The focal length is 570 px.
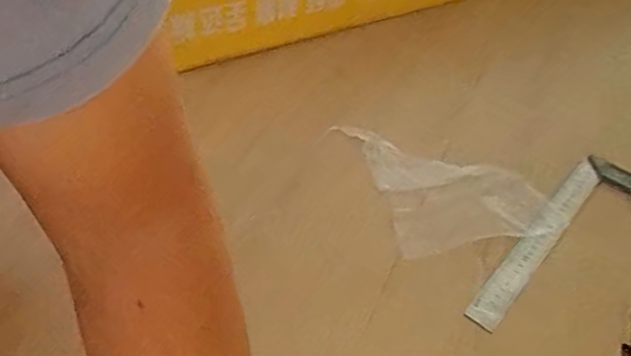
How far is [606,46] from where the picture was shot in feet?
3.306

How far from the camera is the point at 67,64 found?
7.21 inches

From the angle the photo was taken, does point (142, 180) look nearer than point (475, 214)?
Yes

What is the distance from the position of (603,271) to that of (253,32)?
0.510 m

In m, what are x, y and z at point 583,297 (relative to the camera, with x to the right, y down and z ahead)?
(0.243, 0.109, 0.547)

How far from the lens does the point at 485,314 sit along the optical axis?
0.513m

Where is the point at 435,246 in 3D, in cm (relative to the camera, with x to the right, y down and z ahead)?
(11.4, 6.6, 56.1)

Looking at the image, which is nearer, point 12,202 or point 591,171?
point 12,202

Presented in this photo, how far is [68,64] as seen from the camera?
0.183m

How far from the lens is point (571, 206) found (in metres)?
0.611

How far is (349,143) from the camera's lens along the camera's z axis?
67.5cm

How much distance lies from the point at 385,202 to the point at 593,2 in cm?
64.0

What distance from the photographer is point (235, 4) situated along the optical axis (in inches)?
28.95

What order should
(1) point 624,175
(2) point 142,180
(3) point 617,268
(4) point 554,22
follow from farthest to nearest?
(4) point 554,22 > (1) point 624,175 > (3) point 617,268 > (2) point 142,180

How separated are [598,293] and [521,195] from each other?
0.116 metres

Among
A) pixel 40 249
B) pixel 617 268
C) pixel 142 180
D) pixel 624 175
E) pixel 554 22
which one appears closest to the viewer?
pixel 142 180

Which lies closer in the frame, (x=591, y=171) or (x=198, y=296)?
(x=198, y=296)

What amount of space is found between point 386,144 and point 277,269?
0.650 feet

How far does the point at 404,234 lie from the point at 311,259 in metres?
0.131

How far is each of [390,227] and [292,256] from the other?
5.74 inches

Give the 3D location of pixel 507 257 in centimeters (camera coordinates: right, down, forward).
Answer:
(18.1, 7.5, 56.0)

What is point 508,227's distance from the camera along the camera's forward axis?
58.3 cm

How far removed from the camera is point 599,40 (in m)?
0.996
